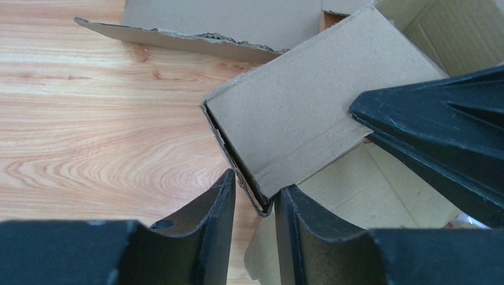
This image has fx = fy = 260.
From fingertips to the box at pixel <284, 127>, what's the distance (centimeters)?
approximately 4.1 centimetres
